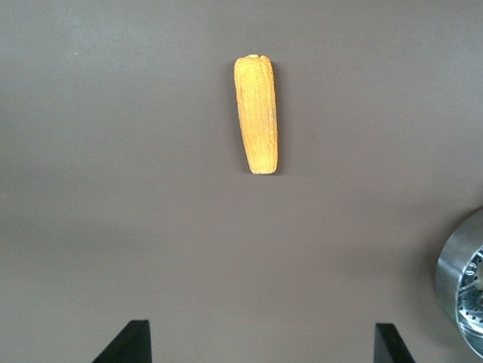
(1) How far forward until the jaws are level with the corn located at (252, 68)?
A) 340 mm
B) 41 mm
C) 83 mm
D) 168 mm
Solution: A) 340 mm
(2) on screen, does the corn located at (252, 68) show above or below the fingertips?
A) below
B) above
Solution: B) above
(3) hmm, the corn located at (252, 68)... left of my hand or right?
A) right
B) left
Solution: B) left
